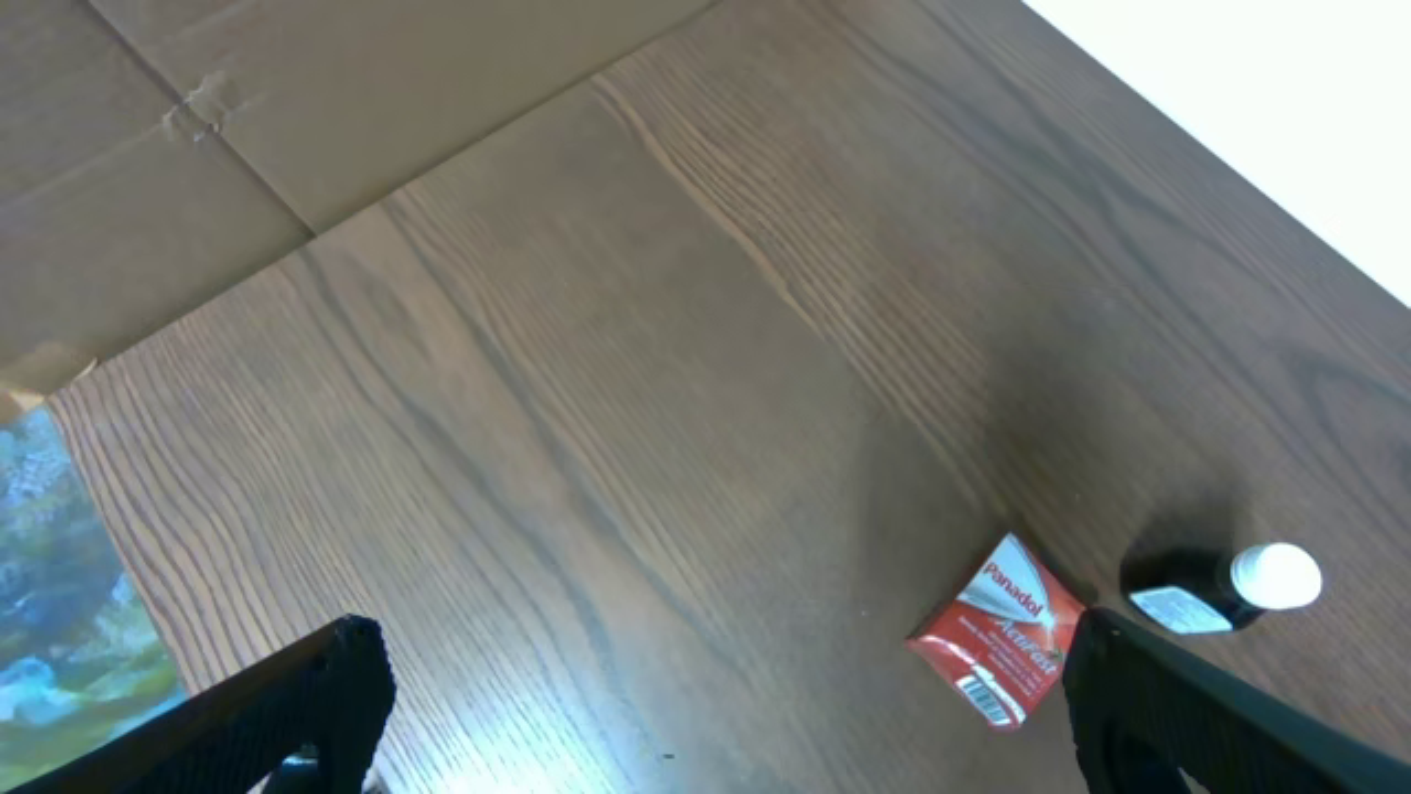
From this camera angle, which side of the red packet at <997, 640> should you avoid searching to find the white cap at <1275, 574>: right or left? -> left
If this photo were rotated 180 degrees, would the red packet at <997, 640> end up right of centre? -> no
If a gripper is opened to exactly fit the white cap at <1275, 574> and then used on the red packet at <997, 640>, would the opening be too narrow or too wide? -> too narrow
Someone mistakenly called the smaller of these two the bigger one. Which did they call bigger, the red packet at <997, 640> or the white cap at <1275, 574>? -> the white cap
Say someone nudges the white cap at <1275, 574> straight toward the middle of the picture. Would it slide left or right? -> left
